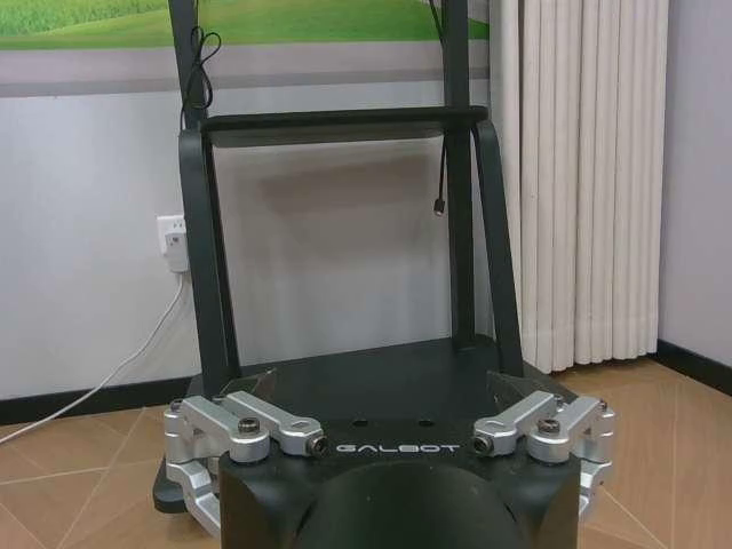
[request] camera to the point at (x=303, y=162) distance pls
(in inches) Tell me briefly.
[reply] The camera is 39.2 inches from the point at (x=303, y=162).
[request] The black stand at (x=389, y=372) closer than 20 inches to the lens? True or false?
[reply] false
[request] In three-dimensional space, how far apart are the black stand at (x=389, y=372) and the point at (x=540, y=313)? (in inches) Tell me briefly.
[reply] Around 14.3 inches, point to point.
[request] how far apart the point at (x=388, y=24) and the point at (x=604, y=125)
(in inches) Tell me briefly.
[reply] I'd say 20.1 inches.
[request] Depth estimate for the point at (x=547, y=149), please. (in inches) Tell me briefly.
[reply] The point at (x=547, y=149) sits about 36.5 inches away.
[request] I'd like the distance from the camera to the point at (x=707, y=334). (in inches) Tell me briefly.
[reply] Roughly 37.8 inches from the viewpoint.
